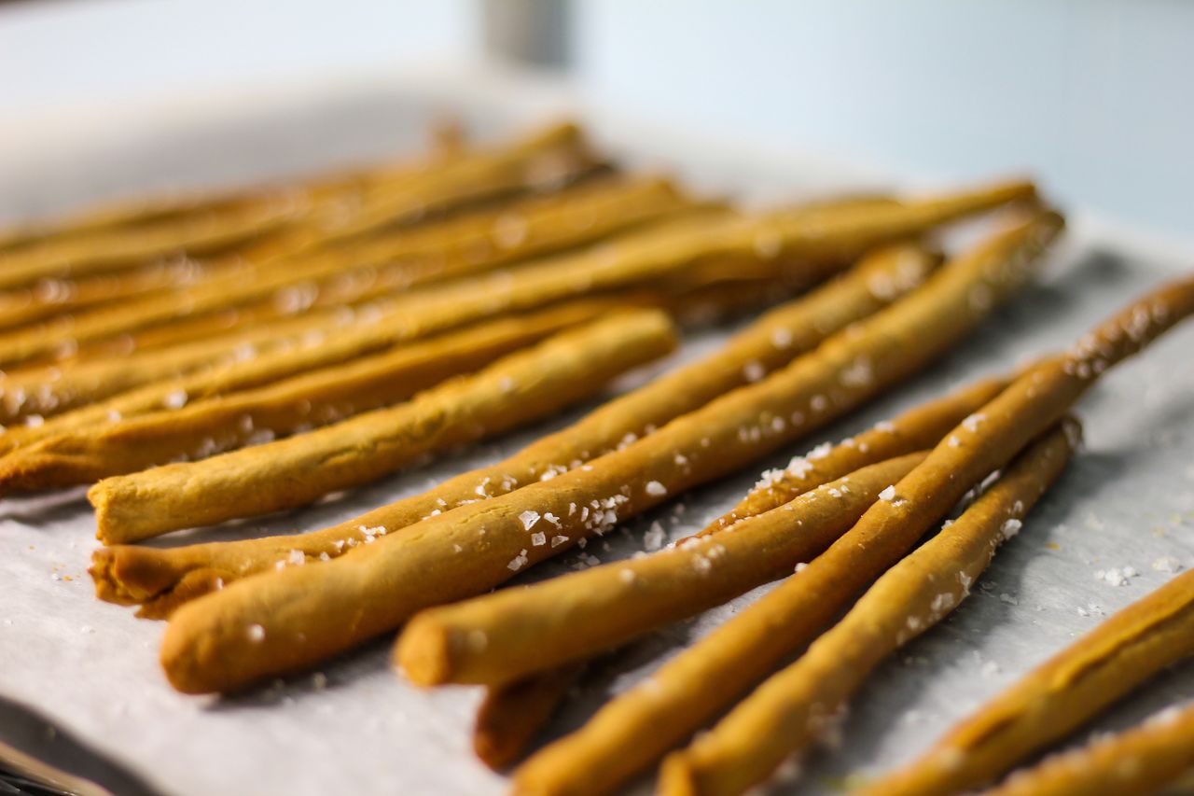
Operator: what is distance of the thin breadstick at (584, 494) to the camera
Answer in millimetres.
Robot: 311mm
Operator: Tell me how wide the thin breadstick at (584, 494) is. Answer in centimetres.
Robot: 1.3cm
